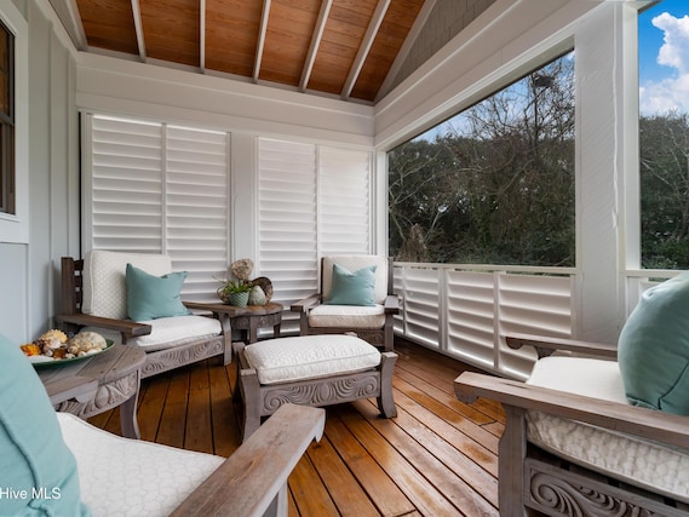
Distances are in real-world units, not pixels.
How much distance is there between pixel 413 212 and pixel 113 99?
3042 mm

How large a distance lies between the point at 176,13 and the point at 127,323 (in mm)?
2755

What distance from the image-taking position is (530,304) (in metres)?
2.19

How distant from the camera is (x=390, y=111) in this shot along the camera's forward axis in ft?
11.7

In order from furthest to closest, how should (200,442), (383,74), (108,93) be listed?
(383,74) > (108,93) > (200,442)

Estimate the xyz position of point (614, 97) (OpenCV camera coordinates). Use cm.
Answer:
(138, -83, 172)

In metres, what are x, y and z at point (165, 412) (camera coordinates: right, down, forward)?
(-1.04, 0.89, 1.89)

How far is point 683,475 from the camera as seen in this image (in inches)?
32.9

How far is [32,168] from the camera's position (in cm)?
208

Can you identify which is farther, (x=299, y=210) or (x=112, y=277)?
(x=299, y=210)

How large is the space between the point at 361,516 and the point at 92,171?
332cm

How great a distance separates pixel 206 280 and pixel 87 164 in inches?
56.2

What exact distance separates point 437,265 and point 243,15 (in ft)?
9.57

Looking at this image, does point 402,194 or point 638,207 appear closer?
point 638,207

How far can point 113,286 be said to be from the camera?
2.40 meters

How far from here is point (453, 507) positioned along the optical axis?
3.95 ft

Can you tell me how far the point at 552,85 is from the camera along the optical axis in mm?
2210

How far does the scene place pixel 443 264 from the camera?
2.96m

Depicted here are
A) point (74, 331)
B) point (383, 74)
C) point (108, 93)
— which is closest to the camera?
point (74, 331)

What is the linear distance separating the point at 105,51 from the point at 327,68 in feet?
6.89

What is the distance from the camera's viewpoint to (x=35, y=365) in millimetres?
1152

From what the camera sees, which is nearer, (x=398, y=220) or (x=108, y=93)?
(x=108, y=93)

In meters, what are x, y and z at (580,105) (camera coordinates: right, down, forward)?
(1.31, -0.85, 1.86)
